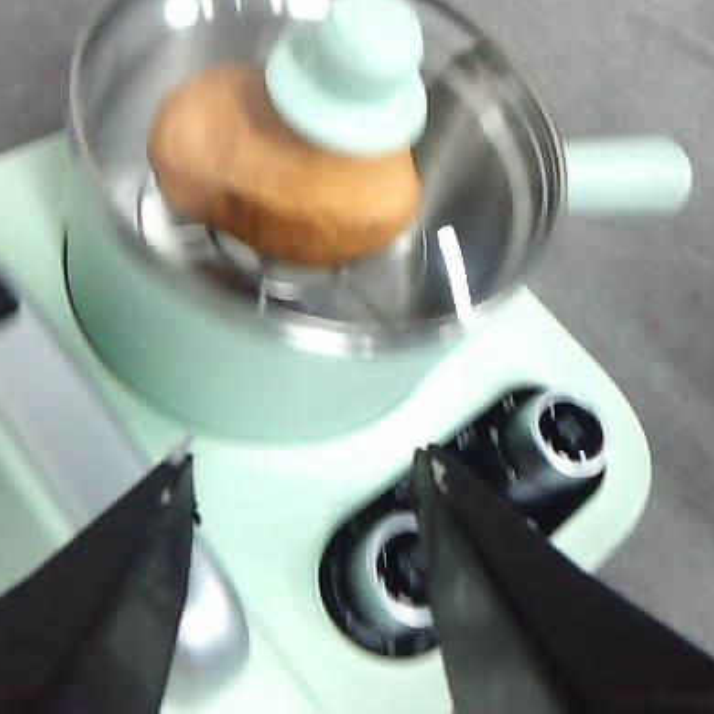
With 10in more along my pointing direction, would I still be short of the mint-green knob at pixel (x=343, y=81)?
No
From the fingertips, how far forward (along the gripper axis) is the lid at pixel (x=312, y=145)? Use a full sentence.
Projected onto the approach axis, the distance from the fingertips to the lid at pixel (x=312, y=145) comes to 15.4cm.
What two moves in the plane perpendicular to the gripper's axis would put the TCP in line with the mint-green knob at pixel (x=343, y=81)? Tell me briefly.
Go 0.9cm right and 4.1cm up.
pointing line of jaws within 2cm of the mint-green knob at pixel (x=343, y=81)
No
